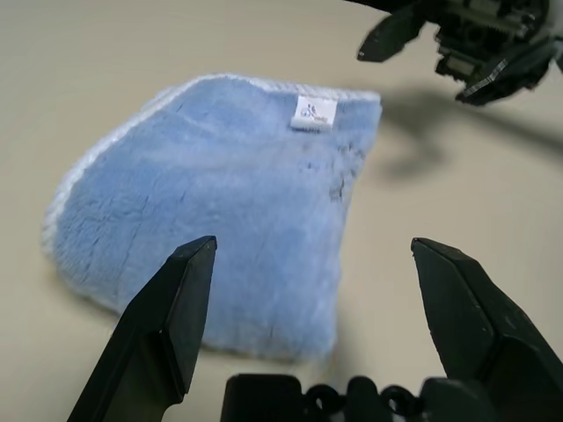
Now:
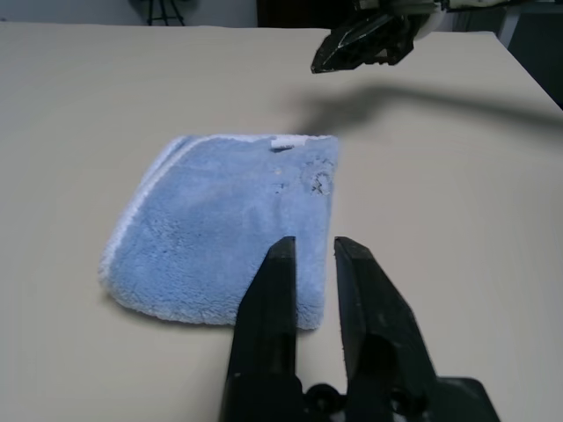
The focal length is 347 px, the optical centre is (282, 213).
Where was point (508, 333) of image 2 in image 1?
out of view
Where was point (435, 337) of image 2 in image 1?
out of view
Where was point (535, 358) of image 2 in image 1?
out of view
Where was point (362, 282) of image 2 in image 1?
on the gripper
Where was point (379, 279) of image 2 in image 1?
on the gripper
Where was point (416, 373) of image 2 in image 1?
on the gripper
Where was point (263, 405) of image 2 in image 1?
on the gripper
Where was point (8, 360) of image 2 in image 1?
out of view
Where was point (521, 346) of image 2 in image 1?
out of view
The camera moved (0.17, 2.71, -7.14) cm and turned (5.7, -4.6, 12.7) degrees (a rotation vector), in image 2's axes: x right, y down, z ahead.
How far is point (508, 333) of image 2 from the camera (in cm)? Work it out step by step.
Match in image 1: out of view, so can't triangulate
Depth by eye: about 15.7 cm
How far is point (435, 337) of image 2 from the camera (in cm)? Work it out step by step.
Match in image 1: out of view, so can't triangulate
Depth by eye: about 15.8 cm
